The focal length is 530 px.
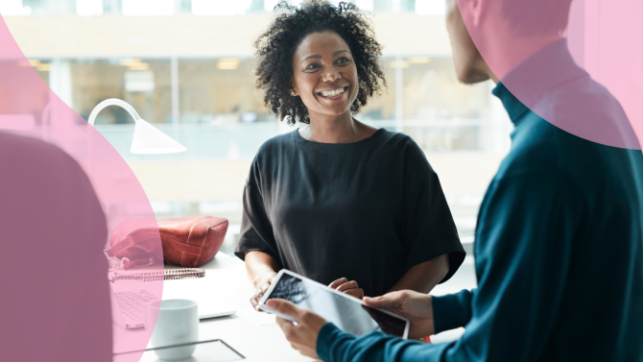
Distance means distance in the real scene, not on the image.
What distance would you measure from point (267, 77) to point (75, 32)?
5790 mm

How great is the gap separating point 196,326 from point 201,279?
82 cm

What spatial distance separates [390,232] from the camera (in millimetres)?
1531

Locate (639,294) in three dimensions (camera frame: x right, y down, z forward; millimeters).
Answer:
(441, 157, 734)

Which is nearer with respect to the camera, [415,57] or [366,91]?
[366,91]

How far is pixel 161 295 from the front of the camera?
1.73 m

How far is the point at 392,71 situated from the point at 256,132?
1.98 metres

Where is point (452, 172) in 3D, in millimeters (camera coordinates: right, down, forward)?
(1820, -120, 7355)

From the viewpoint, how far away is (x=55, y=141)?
0.61 metres

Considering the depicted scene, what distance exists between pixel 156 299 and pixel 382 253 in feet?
2.17

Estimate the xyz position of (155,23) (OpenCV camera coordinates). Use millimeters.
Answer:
(-2097, -1994, 6707)

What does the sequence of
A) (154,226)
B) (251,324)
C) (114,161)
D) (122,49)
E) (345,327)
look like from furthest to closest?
(122,49)
(114,161)
(154,226)
(251,324)
(345,327)

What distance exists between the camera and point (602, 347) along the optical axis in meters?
0.71

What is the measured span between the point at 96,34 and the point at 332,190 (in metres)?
6.14

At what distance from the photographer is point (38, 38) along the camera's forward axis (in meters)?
6.60

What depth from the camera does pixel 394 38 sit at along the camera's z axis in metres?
6.88

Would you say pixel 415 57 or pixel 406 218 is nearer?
pixel 406 218

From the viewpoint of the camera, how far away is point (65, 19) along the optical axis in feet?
21.8

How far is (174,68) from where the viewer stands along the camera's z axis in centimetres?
691

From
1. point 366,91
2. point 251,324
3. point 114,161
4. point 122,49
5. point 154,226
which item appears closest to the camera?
point 251,324

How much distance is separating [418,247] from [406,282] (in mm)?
107

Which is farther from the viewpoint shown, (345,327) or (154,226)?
(154,226)

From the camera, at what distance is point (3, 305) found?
59cm
